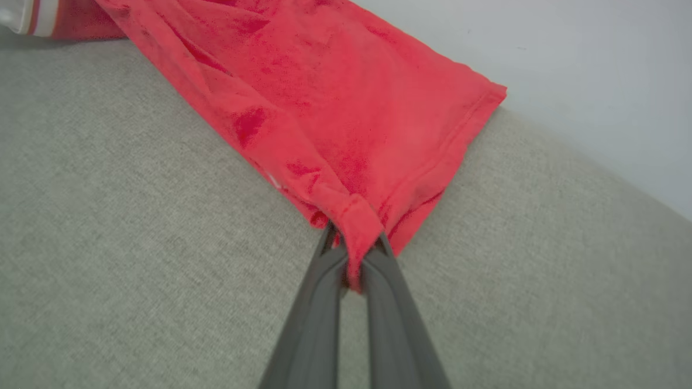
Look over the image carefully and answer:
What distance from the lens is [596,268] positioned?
7.65 inches

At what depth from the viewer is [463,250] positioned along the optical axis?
0.182 m

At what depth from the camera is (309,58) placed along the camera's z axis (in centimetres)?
23.6

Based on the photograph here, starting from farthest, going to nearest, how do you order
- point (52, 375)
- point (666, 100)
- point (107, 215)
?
point (666, 100) > point (107, 215) > point (52, 375)

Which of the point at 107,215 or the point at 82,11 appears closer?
the point at 107,215

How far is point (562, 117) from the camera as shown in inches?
15.21

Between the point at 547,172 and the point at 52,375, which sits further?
the point at 547,172

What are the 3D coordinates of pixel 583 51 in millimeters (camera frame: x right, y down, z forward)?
(279, -168, 324)

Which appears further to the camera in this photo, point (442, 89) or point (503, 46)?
point (503, 46)

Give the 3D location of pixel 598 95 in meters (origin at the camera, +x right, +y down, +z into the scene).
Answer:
(0.316, -0.124, 0.344)

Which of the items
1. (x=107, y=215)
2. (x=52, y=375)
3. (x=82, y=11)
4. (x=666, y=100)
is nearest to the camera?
(x=52, y=375)

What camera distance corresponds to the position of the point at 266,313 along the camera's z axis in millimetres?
147

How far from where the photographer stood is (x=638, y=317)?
181 mm

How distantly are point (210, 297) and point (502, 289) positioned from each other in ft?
0.552

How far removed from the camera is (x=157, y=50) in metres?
0.205

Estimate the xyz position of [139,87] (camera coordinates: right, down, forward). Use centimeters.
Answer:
(-15.0, -7.8, 20.7)

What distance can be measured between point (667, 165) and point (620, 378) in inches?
13.74

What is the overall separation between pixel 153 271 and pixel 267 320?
0.065 m

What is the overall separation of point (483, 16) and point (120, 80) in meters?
0.398

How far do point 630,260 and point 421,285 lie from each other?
0.571 feet

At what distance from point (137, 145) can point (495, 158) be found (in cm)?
25.9

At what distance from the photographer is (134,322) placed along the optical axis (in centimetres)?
13.8

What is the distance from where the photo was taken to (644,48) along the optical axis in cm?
28.9
